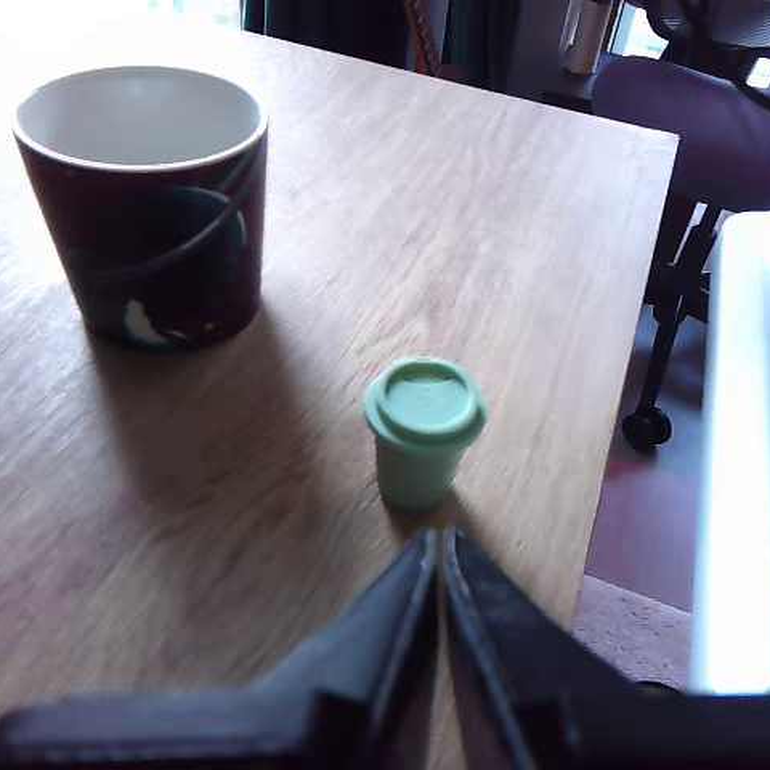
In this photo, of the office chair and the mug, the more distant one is the office chair.
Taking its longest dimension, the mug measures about 11 cm.
